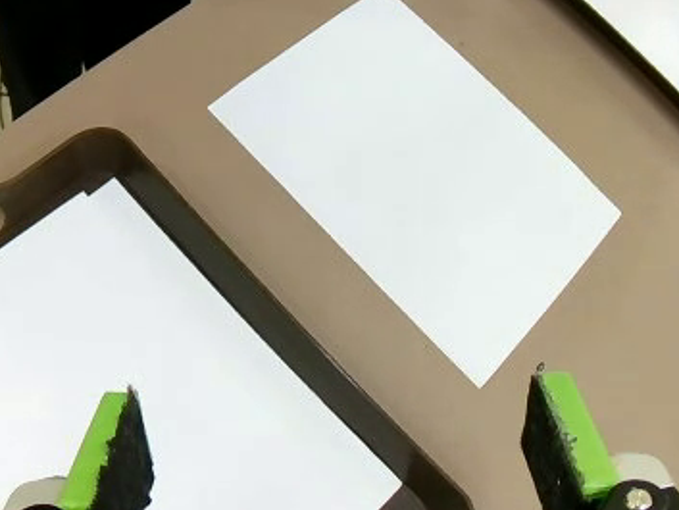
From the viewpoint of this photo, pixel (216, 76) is 53.5 centimeters away.
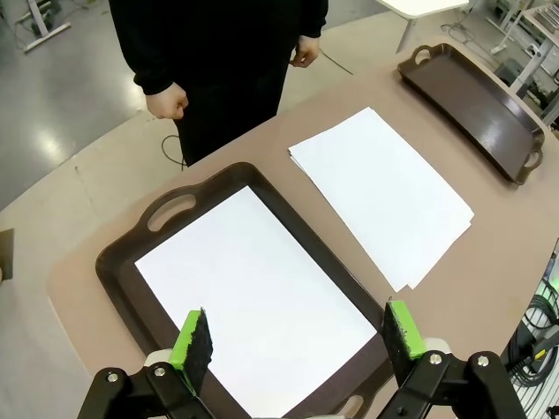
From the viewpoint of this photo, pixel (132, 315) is 40.0 centimeters away.
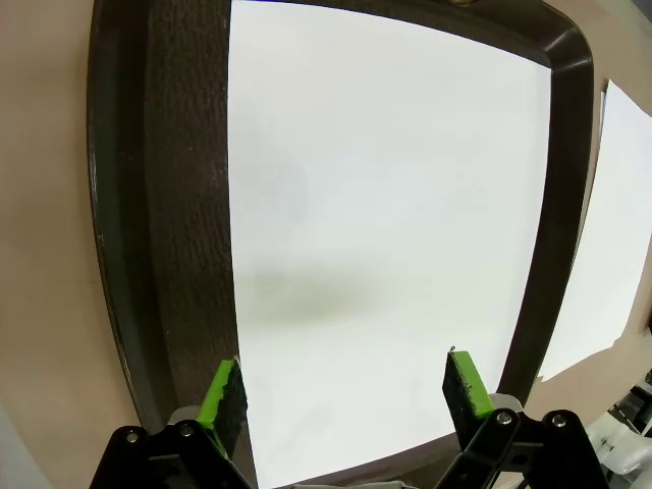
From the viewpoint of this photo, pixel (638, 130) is 27.6 centimeters away.
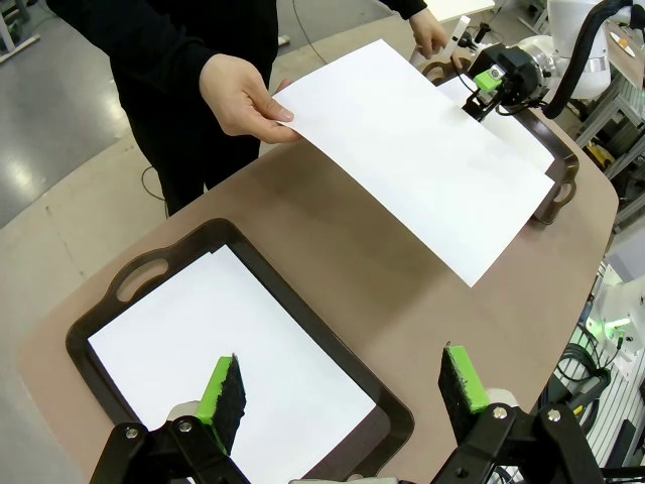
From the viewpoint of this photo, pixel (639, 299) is 63.3 centimeters away.
